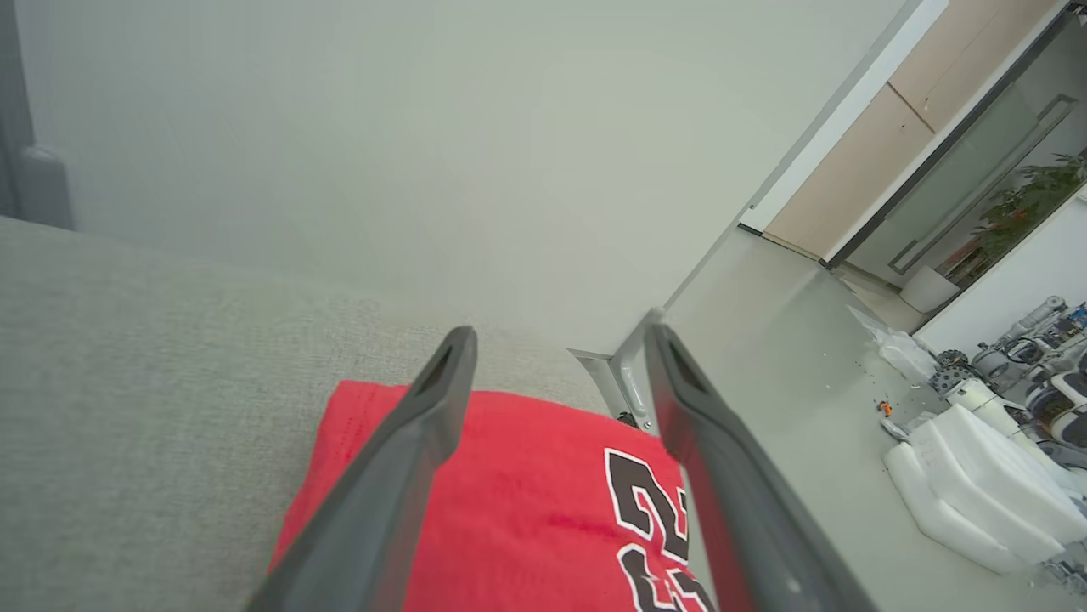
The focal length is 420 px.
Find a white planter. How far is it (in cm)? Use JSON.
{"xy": [926, 289], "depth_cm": 331.5}
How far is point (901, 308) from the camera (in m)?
3.301
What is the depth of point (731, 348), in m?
1.737
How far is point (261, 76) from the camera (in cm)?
47.5
